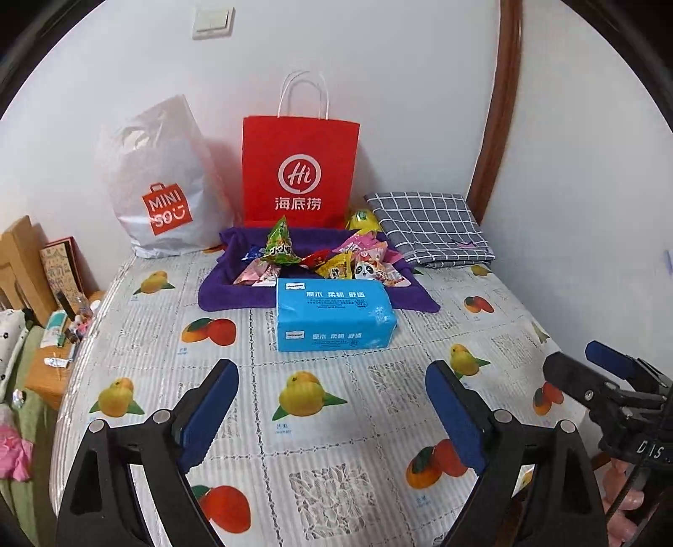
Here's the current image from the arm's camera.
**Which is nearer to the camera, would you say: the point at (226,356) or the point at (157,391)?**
the point at (157,391)

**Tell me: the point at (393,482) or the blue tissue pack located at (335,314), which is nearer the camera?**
the point at (393,482)

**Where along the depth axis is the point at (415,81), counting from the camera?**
46.5 cm

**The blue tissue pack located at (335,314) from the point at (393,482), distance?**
20.9 cm

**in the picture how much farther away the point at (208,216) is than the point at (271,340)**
10.1 cm

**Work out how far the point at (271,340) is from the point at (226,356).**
6.6 cm

